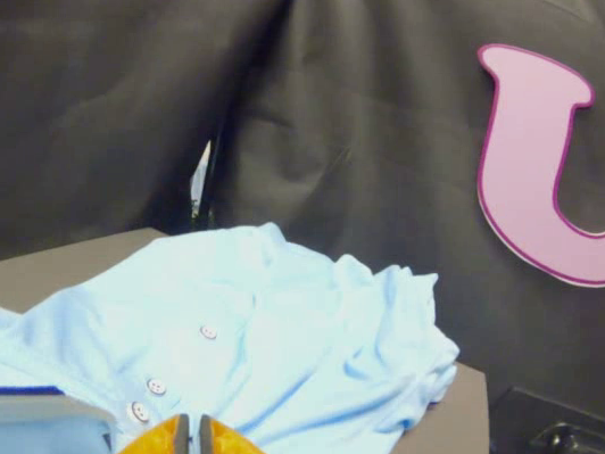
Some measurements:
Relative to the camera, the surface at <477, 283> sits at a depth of 0.444 m.
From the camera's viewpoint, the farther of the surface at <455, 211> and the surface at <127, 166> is the surface at <455, 211>.
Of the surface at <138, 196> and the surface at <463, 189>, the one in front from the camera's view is the surface at <138, 196>.
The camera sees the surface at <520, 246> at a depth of 0.410 m.
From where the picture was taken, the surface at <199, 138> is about 0.422 m away.
